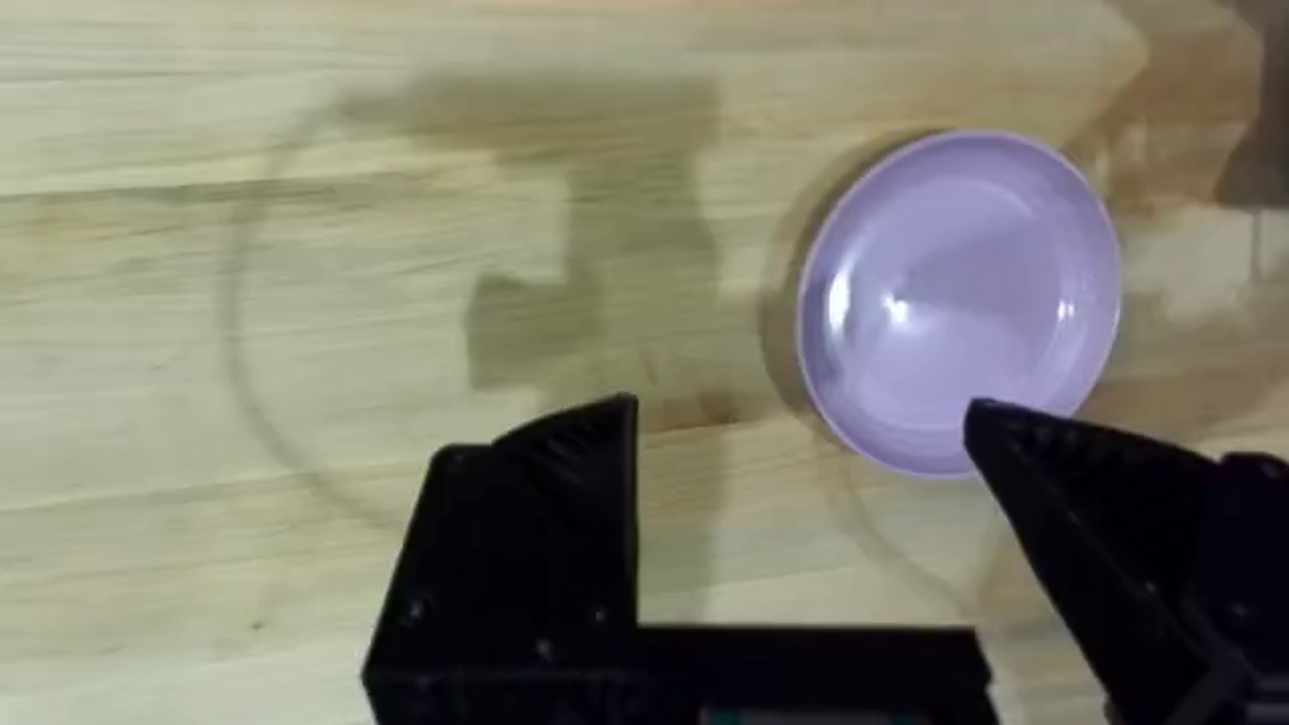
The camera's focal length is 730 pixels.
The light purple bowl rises 1.9 centimetres from the table.
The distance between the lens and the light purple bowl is 38.5 centimetres.
